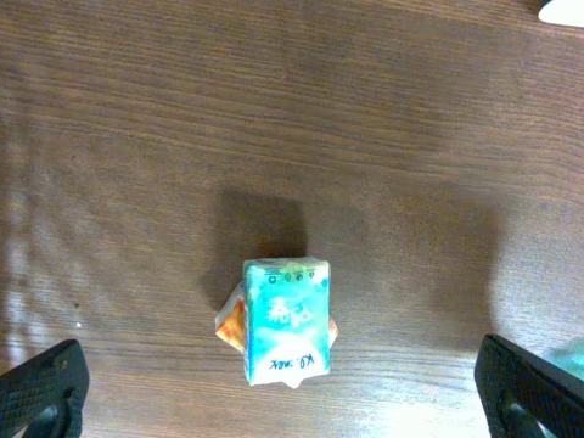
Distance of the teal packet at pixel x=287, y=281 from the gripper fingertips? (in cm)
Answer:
around 14.3 centimetres
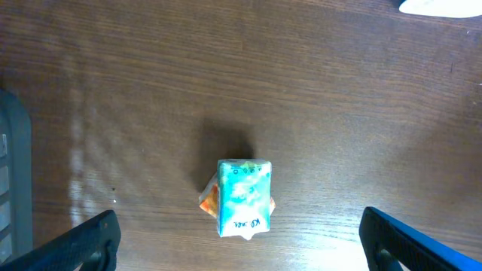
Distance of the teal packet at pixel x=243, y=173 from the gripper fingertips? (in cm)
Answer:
around 14.3 centimetres
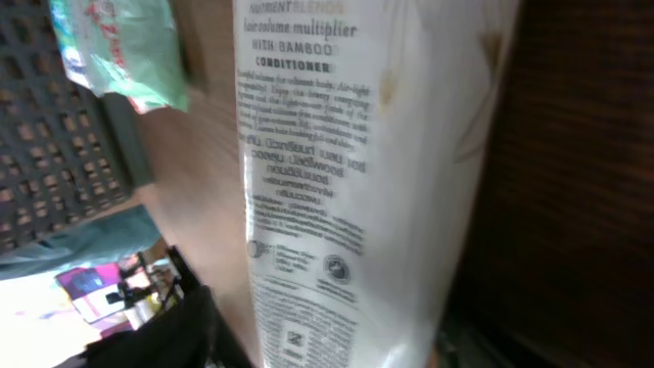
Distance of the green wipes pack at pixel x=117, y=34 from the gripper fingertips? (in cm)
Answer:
around 18.6 centimetres
